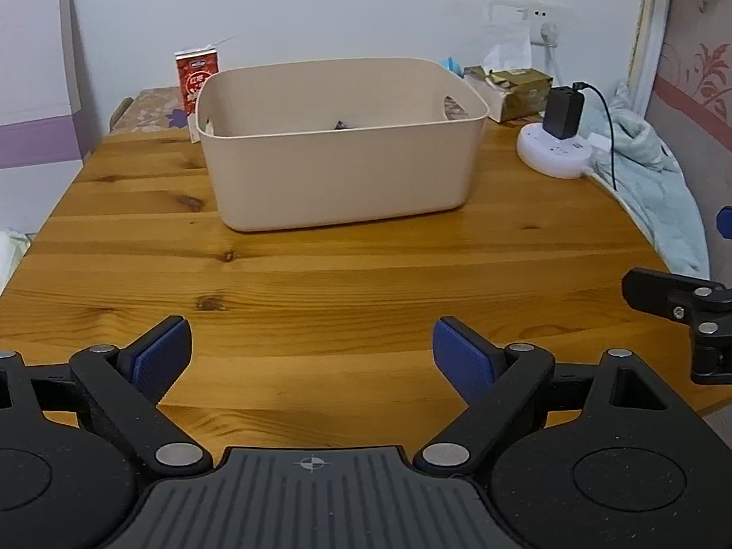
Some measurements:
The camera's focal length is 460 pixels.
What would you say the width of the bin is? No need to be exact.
Just about 27 cm.
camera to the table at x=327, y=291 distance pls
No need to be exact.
Roughly 40 cm from the viewpoint.
